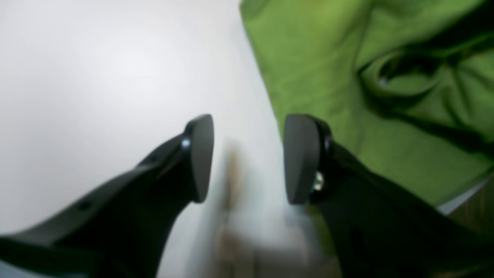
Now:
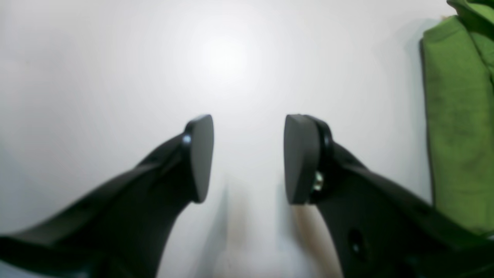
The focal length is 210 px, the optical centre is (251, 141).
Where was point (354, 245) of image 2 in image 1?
on the gripper
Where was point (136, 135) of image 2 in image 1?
out of view
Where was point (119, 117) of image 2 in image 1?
out of view
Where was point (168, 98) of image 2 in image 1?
out of view
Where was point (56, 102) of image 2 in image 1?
out of view
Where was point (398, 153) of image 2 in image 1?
[259, 169]
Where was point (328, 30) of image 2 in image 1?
[121, 26]
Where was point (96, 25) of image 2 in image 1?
out of view
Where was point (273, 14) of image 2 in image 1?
[29, 19]
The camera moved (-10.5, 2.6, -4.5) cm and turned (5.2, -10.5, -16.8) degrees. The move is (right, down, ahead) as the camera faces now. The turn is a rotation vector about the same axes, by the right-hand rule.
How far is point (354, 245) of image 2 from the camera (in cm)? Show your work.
Match in image 1: it moves with the camera, so can't triangulate
Depth ≈ 7.2 cm
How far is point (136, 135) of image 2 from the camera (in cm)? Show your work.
Match in image 1: out of view, so can't triangulate
Depth ≈ 19.5 cm
